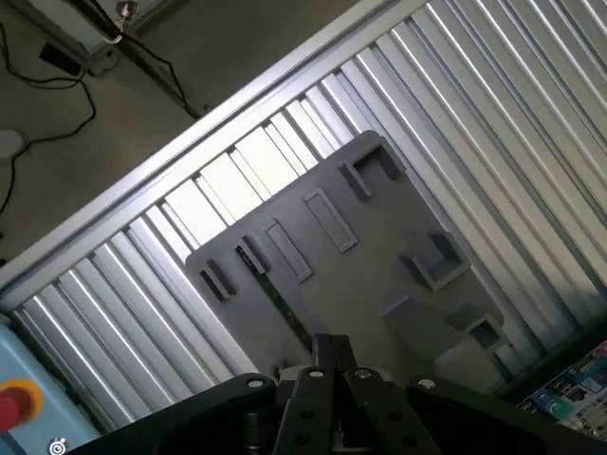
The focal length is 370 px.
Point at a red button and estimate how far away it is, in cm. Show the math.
Location: (15, 400)
Edges: (16, 388), (16, 426)
Size in pixels = 426 - 388 = 38 px
Real size ~ 2.7 cm
Depth = focal length * real size / size in pixels = 370 * 2.7 / 38 = 26.3 cm
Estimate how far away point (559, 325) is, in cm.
34.3
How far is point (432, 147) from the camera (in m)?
0.340
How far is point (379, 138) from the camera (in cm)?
29.5
